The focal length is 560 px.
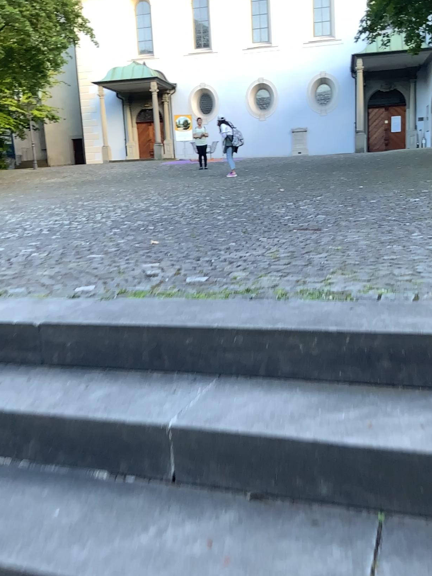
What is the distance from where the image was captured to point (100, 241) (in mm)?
4170

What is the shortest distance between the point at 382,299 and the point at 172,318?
665mm

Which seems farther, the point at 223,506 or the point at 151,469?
the point at 151,469

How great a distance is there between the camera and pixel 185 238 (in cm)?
401

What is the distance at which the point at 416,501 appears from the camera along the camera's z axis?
112cm

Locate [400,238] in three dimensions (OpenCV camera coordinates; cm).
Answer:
(113, -30, 341)

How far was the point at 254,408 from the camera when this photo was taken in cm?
139

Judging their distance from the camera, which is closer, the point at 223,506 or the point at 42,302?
the point at 223,506

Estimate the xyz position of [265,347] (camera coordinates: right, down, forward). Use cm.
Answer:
(13, 16, 153)

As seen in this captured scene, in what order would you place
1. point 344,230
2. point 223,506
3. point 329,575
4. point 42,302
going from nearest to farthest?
point 329,575 → point 223,506 → point 42,302 → point 344,230

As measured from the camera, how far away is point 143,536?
1166 millimetres

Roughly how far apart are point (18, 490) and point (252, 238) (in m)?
2.67

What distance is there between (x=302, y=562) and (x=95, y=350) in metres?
0.92

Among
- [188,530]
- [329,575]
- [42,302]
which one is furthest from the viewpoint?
[42,302]

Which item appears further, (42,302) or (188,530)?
(42,302)

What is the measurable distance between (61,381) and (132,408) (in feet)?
1.06

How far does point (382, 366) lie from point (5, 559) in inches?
37.1

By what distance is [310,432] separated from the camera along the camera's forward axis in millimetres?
1249

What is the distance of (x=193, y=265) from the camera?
2.99 metres

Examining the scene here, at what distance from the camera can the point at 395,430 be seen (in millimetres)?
1229

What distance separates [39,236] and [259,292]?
3.06 meters

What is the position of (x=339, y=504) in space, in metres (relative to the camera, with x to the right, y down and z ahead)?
(0.26, 0.45, 1.18)

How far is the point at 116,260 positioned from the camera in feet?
11.0
